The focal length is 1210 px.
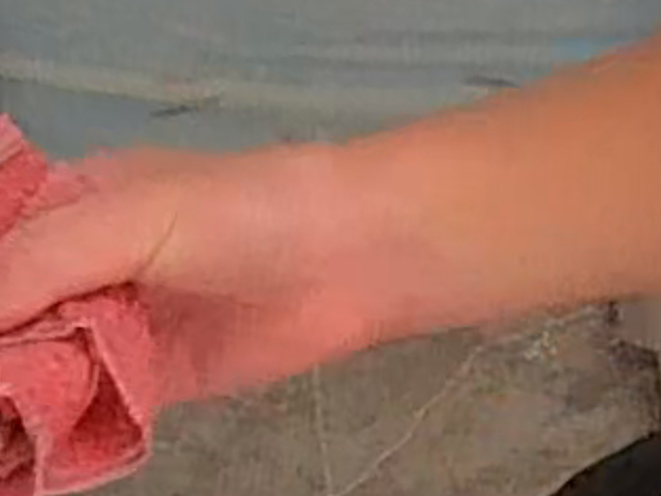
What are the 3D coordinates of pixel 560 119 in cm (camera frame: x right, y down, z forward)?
(7.6, -4.2, 40.4)

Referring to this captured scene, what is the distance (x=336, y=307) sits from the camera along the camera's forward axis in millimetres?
380

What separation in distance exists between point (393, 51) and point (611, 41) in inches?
9.86

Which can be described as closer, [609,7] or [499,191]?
[499,191]

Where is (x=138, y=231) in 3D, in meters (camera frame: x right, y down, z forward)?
(-0.056, -0.005, 0.349)

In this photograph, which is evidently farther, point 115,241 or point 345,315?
point 345,315

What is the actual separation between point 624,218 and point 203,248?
0.456 ft

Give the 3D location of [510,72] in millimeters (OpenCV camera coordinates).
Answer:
(209, -205, 1431)

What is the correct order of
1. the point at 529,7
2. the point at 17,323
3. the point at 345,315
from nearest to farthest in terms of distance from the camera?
the point at 17,323 < the point at 345,315 < the point at 529,7

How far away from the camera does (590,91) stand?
40.5 centimetres

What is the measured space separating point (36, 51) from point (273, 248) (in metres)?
1.00

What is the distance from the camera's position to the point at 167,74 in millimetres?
1352

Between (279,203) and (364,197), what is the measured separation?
2.7 centimetres

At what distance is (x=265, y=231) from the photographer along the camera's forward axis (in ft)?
1.17

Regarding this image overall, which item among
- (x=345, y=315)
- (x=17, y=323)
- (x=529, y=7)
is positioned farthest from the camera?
(x=529, y=7)

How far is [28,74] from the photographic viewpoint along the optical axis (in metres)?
1.32

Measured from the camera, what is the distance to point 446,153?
1.278 feet

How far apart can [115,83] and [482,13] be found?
0.41 metres

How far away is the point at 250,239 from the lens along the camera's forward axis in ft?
1.17

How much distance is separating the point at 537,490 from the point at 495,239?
112.2cm

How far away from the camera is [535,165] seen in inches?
15.64

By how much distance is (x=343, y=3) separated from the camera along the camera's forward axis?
130.1cm

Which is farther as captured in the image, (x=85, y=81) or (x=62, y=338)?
(x=85, y=81)
